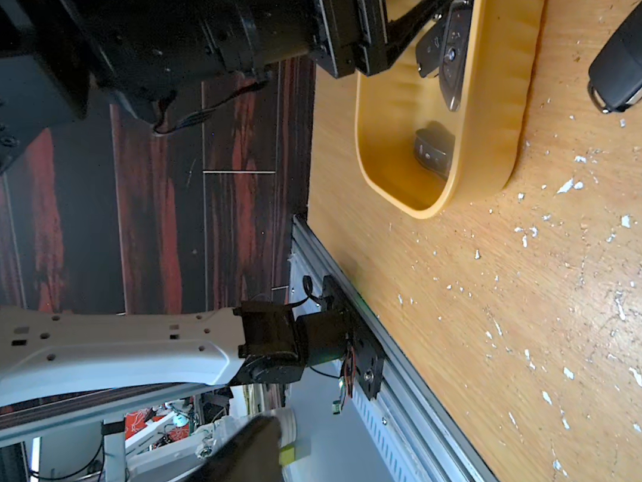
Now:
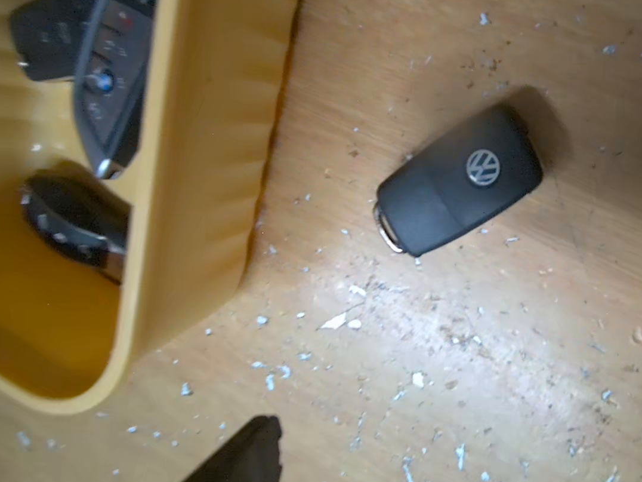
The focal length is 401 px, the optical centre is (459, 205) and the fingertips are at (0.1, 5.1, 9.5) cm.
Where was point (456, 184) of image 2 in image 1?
[641, 41]
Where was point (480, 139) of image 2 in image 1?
out of view
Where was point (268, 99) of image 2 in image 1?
[532, 38]
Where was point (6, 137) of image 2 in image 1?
[409, 111]
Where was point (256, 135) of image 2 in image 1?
[524, 61]
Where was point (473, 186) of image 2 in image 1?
out of view
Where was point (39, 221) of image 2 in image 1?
[420, 149]
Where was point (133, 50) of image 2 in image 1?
[463, 31]
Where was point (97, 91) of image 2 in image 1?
[448, 62]
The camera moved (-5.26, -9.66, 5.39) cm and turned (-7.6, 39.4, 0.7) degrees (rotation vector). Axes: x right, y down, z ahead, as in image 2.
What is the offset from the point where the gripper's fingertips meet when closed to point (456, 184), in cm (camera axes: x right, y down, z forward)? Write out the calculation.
Same point in image 1: (641, 41)
Lens distortion: small
With the camera's turn undone = (641, 41) rotated by (7.6, -39.4, -0.7) degrees = (351, -15)
Parallax in y = -15 − 184 = -199 px
Pixels from centre = -15 − 205 = -220 px
Depth = (focal length × move down − pixels from centre × move ahead) ÷ parallax = (401 × (-9.66) − (-220) × 5.39) ÷ (-199) = (-3873.66 − (-1185.8)) ÷ (-199) = -2687.86 ÷ (-199) = 13.5 cm
Right of the camera = (x − centre x) × depth ÷ focal length = (456 − 459) × 13.5 ÷ 401 = -0.1 cm
Down from the camera = (y − centre y) × depth ÷ focal length = (184 − 205) × 13.5 ÷ 401 = -0.7 cm
From the fingertips = (right, down, depth) − fingertips = (-0.1, -0.7, 13.5) − (0.1, 5.1, 9.5) = (-0.2, -5.8, 4.0) cm
Between the fingers? no
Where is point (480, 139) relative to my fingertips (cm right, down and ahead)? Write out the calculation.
Same point in image 1: out of view, so can't triangulate
Depth by eye ≈ 14.1 cm
Right of the camera = (x − centre x) × depth ÷ focal length = (480 − 459) × 14.1 ÷ 401 = 0.7 cm
Down from the camera = (y − centre y) × depth ÷ focal length = (139 − 205) × 14.1 ÷ 401 = -2.3 cm
From the fingertips = (right, down, depth) − fingertips = (0.7, -2.3, 14.1) − (0.1, 5.1, 9.5) = (0.6, -7.4, 4.6) cm
Between the fingers? no
